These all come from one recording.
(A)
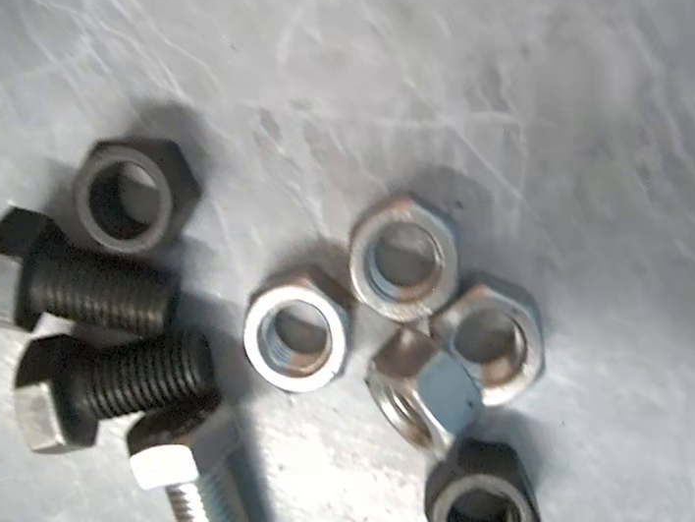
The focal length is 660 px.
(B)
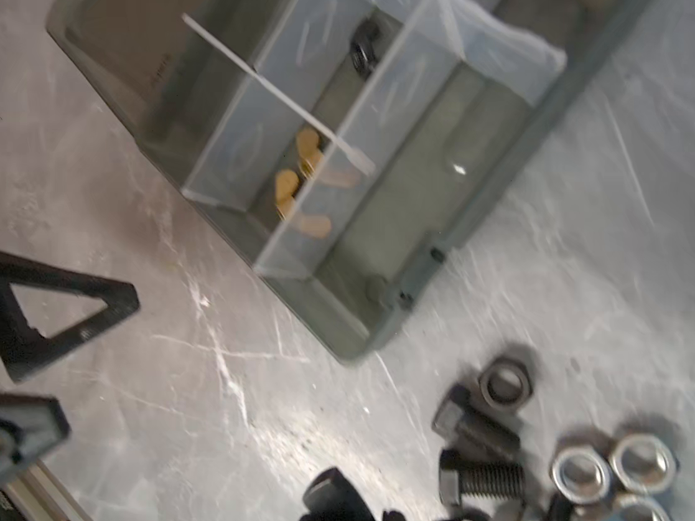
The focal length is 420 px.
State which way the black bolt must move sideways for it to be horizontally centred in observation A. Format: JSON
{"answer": "right"}

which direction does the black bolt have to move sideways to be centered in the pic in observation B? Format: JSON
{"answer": "left"}

